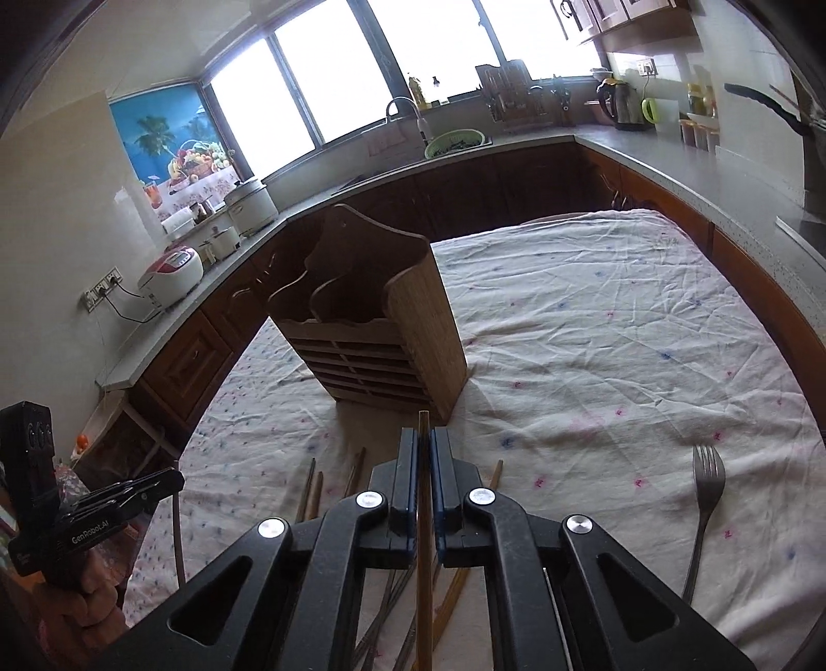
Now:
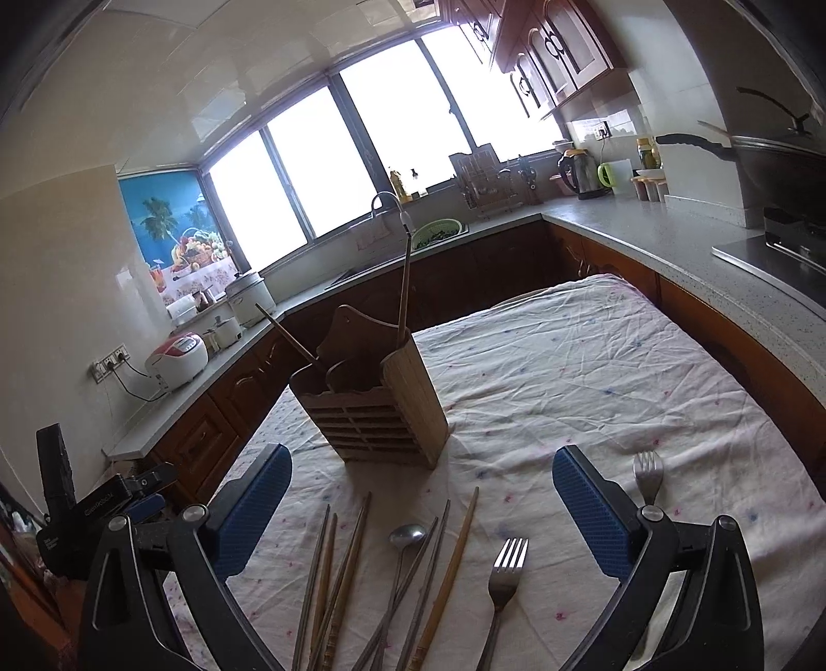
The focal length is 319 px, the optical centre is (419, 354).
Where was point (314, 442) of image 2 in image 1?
[303, 372]
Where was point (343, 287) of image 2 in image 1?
[350, 193]
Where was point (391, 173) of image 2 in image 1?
[410, 79]
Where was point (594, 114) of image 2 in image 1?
[639, 50]
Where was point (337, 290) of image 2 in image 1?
[344, 196]
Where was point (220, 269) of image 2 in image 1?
[220, 179]
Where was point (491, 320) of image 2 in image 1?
[520, 239]
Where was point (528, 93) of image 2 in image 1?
[569, 16]
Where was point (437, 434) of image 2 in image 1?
[453, 380]
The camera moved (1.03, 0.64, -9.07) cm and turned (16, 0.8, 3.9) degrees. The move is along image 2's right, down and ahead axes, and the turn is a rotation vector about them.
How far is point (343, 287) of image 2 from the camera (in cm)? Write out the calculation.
Same point in image 1: (350, 193)
Lens distortion: too large to triangulate
Depth by eye ≈ 153.5 cm
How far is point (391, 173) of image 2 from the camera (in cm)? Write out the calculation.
Same point in image 1: (410, 79)
Lens distortion: too large to triangulate
Depth by eye ≈ 174.0 cm
